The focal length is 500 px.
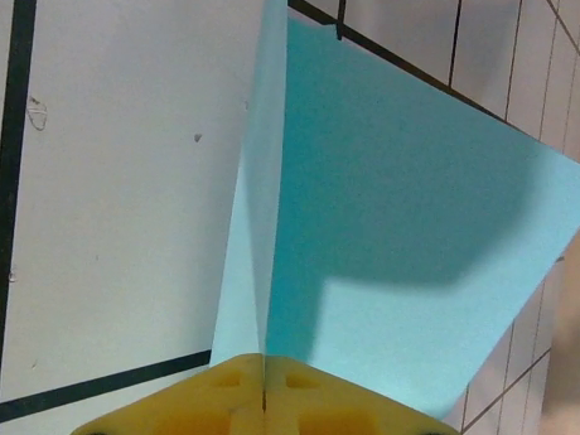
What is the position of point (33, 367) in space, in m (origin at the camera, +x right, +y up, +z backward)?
(-0.050, -0.029, -0.093)

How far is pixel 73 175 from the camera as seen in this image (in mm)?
94

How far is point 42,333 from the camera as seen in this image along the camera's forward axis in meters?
0.094

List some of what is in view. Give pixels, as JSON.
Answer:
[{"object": "paper plane", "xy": [405, 233]}]

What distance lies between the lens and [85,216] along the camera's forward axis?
0.098 meters

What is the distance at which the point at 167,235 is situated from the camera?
115 millimetres

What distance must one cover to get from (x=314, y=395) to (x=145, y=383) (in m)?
0.057

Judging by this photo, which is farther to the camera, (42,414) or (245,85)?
(245,85)

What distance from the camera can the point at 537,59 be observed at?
1.207 feet

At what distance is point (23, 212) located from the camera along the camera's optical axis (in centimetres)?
8.7

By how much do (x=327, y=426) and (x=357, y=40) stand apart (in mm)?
133

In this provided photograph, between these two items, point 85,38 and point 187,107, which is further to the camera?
point 187,107

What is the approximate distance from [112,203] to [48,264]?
18mm

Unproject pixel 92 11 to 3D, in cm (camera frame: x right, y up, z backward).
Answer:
(-3.8, 4.0, -9.2)

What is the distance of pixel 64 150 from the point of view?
0.092 metres

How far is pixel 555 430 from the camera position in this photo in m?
0.628

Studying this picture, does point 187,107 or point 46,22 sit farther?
point 187,107
